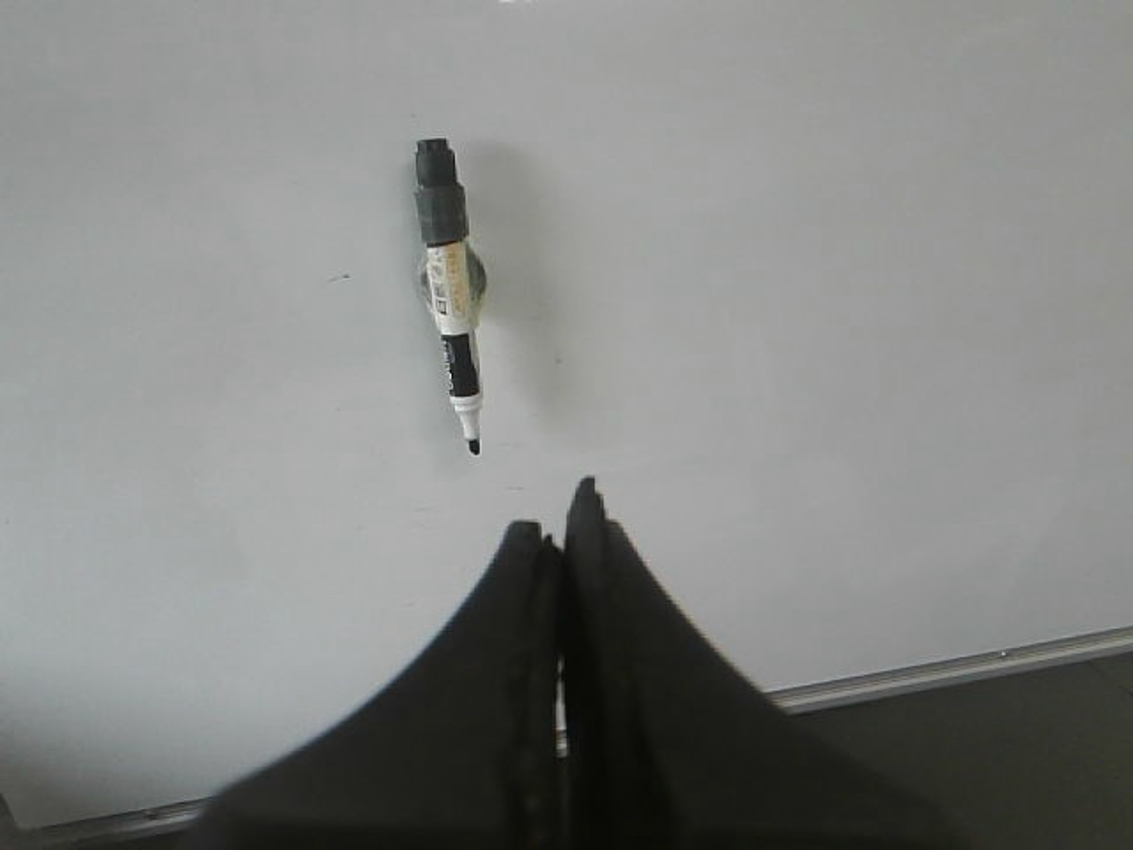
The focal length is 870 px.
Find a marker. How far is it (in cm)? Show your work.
Pixel: (454, 273)
Edges: (445, 140), (458, 419)
Span in the image = sqrt((458 - 445)^2 + (419 - 140)^2) = 279 px
Real span ≈ 11.8 cm
Distance = focal length * real span / span in the image = 870 * 11.8 / 279 = 36.8 cm
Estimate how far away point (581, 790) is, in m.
0.095
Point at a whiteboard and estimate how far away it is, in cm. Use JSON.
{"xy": [804, 248], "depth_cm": 40.3}
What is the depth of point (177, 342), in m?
0.379
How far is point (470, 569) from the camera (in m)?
0.446
